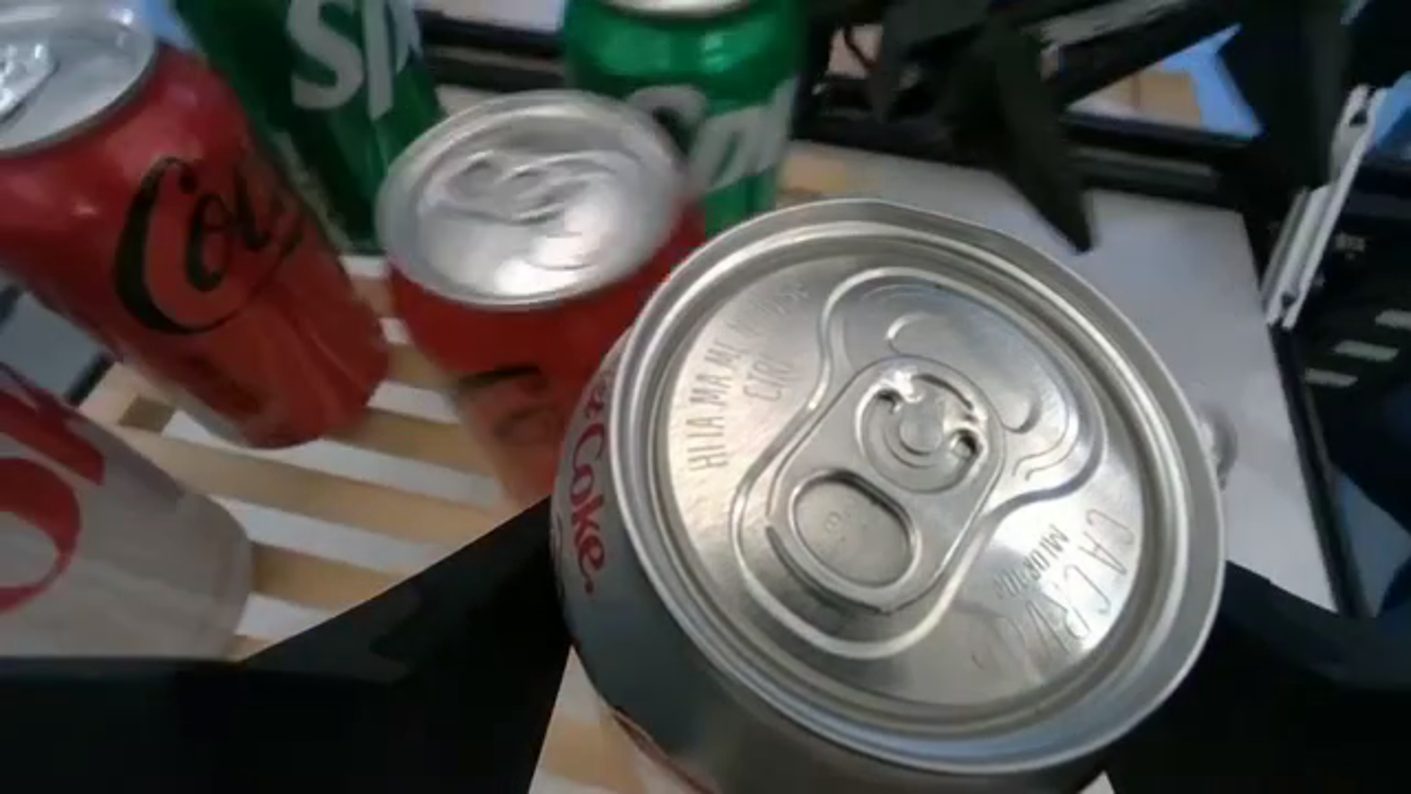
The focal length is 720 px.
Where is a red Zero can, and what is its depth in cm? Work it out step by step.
Location: (164, 243)
Edges: (91, 332), (246, 125)
Span in the image = sqrt((246 - 91)**2 + (332 - 125)**2) = 259 px
Real span ~ 6.2 cm
Depth = focal length * real span / span in the image = 720 * 6.2 / 259 = 17.2 cm
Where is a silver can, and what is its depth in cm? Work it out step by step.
Location: (889, 532)
Edges: (554, 496), (1218, 496)
Span in the image = 1218 - 554 = 664 px
Real span ~ 7.0 cm
Depth = focal length * real span / span in the image = 720 * 7.0 / 664 = 7.6 cm
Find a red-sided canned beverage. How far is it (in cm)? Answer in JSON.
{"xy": [124, 552], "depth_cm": 16.0}
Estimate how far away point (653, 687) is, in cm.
7.0
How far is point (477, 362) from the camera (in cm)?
12.8
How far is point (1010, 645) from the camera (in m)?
0.066
